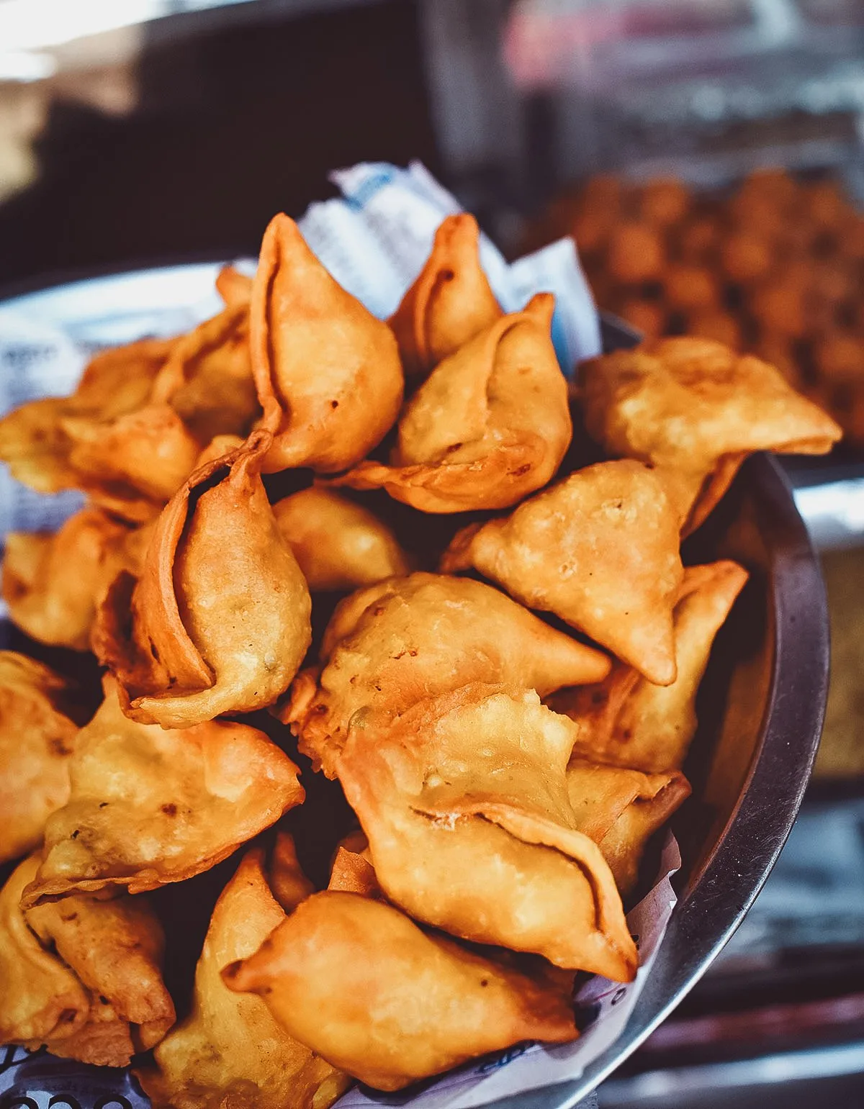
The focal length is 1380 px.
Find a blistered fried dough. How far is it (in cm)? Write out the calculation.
Position in the image: (394, 994)
Endpoints: (227, 967), (574, 1033)
Size in the image = √((574 − 227)² + (1033 − 967)²) = 353 px
Actual size ≈ 9.0 cm
Distance = focal length × actual size / size in the image = 1380 × 9.0 / 353 = 35.2 cm
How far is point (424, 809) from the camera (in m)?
0.354
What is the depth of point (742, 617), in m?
0.448
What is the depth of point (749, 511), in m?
0.455
